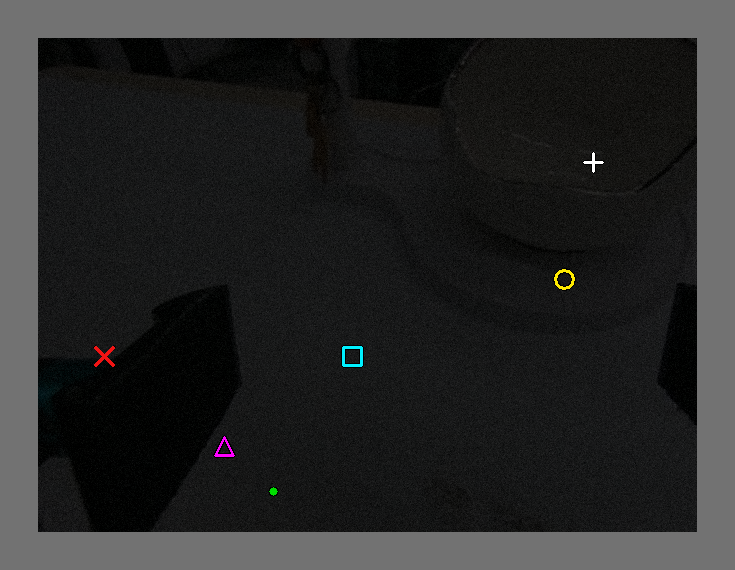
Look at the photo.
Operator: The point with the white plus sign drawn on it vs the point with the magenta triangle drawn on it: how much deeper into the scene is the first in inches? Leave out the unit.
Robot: 2.5
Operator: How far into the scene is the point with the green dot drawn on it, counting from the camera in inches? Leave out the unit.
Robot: 7.2
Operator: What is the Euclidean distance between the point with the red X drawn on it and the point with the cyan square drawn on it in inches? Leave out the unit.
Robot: 5.1
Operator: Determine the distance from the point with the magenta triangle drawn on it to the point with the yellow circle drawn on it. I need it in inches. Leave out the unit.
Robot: 7.2
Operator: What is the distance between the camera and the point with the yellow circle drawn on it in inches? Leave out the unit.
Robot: 9.0
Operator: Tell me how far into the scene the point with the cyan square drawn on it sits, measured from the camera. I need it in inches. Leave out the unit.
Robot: 8.9
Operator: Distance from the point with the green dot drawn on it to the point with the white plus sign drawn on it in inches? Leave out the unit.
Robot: 9.8
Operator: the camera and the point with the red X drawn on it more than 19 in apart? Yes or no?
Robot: No.
